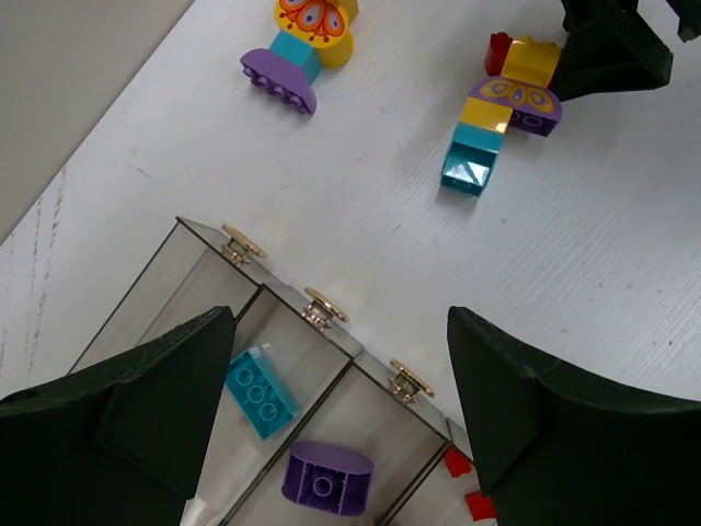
> How far back from the lens is the bins at pixel (274, 289)?
a: 0.12 m b: 0.29 m c: 0.19 m
b
> How far back from the lens is the spot at pixel (400, 475)?
a: 0.33 m b: 0.53 m
a
> How far back from the lens is the spot at pixel (186, 489)?
a: 0.11 m b: 0.44 m c: 0.88 m d: 0.22 m
a
> How far back from the lens is the spot at pixel (667, 322)?
a: 0.70 m b: 0.47 m c: 0.31 m
c
> How far back from the lens is the spot at pixel (674, 23)?
a: 0.32 m b: 0.06 m c: 0.11 m d: 0.19 m
a
> How far back from the lens is the spot at pixel (226, 353)?
a: 0.32 m b: 0.07 m c: 0.14 m
c
